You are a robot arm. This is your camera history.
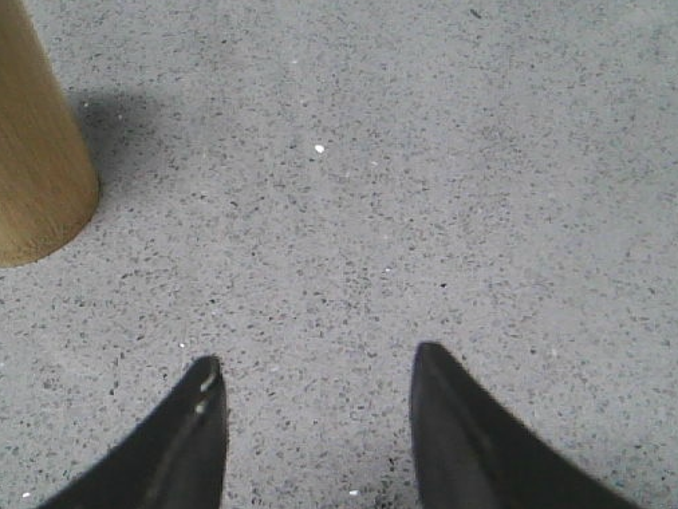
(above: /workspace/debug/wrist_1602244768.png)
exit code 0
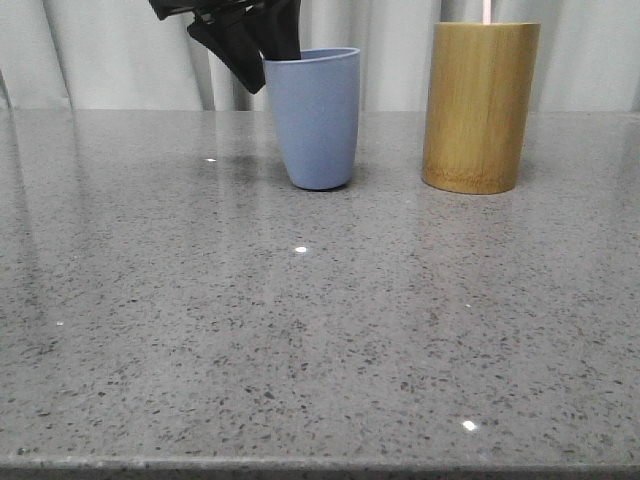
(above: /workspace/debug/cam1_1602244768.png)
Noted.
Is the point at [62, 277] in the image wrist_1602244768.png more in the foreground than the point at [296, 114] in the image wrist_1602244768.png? Yes.
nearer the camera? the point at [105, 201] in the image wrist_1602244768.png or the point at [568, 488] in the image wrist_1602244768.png point at [568, 488] in the image wrist_1602244768.png
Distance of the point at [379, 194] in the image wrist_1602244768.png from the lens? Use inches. 13.3
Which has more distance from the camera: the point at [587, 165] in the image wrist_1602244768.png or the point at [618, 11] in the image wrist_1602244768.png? point at [618, 11] in the image wrist_1602244768.png
